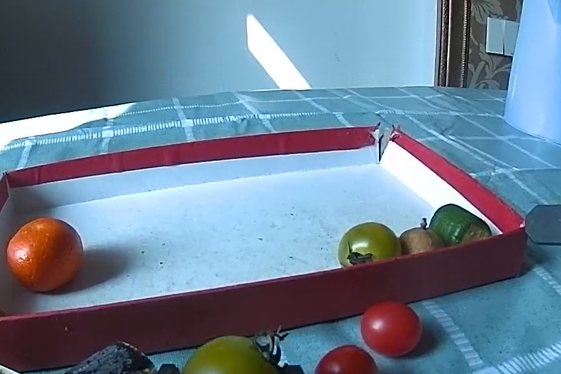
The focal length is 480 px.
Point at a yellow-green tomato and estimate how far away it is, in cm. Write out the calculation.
Location: (370, 244)
Opposite edges: (338, 247), (397, 238)
Span in pixels = sqrt((397 - 338)^2 + (247 - 238)^2) = 60 px
Real span ≈ 3.2 cm
Distance from the camera = focal length * real span / span in pixels = 480 * 3.2 / 60 = 25.6 cm
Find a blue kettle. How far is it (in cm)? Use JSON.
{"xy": [556, 58], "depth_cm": 46.4}
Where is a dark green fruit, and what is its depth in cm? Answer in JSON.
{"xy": [460, 225], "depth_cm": 25.5}
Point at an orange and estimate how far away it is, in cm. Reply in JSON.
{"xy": [45, 264], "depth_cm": 23.9}
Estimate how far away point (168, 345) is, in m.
0.210
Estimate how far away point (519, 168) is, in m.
0.405
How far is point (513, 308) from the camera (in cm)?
22.8
